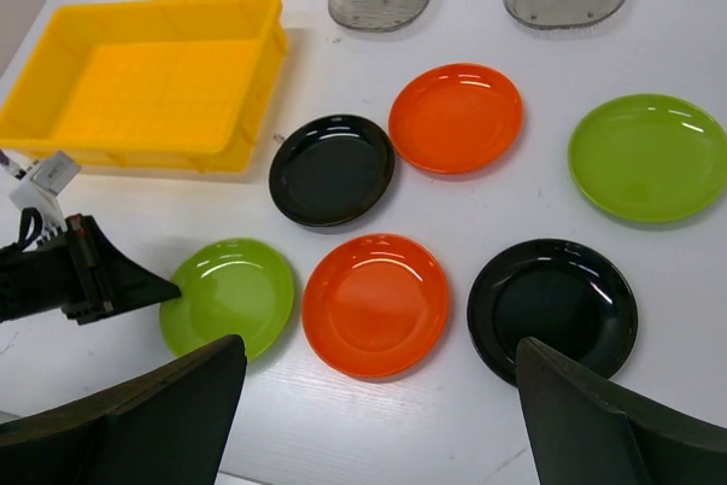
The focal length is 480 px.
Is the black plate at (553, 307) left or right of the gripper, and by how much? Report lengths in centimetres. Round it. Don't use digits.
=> right: fifteen centimetres
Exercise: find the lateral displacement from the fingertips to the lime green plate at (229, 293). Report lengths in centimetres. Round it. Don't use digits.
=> left: eighteen centimetres
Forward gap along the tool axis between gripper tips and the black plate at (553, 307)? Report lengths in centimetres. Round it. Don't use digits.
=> nineteen centimetres
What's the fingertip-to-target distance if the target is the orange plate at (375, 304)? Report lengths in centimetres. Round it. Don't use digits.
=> thirty-four centimetres
